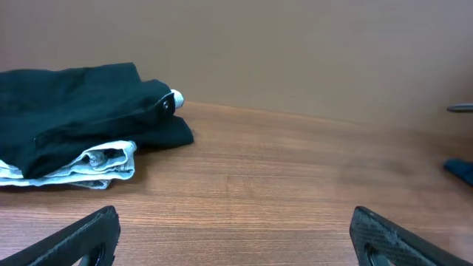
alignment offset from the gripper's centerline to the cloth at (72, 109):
Left by 8.7 inches and down by 1.6 inches
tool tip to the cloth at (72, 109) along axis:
9.1 inches
